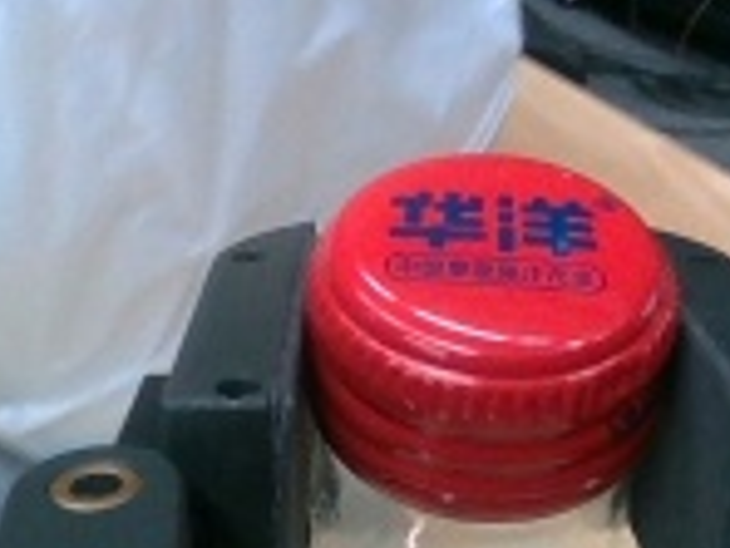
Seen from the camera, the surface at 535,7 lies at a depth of 177 centimetres.
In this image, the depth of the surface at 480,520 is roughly 8 centimetres.
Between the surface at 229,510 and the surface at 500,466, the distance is 2 centimetres.
